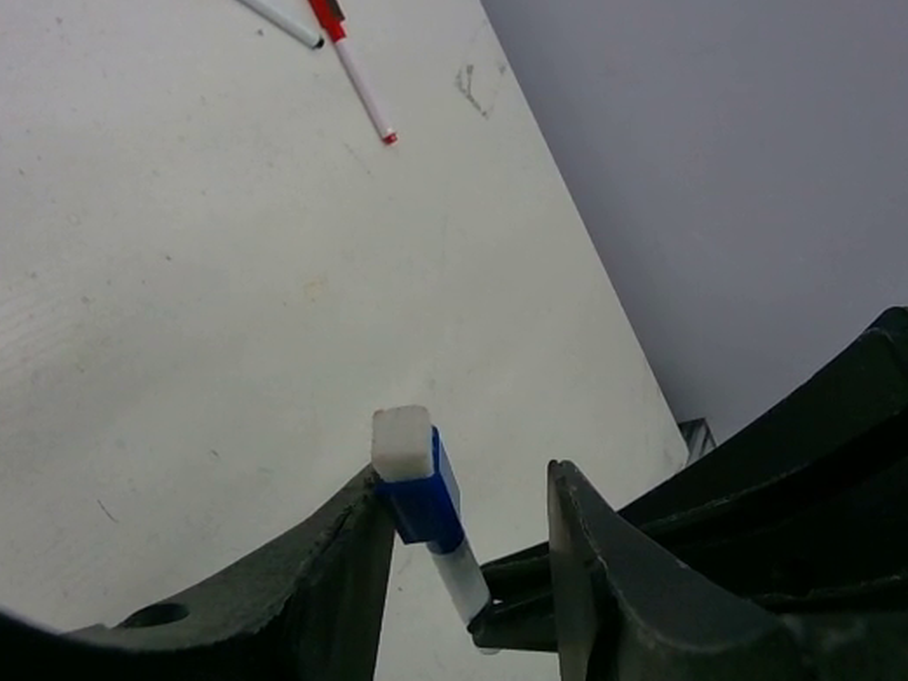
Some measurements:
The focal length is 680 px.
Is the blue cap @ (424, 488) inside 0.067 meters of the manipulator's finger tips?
Yes.
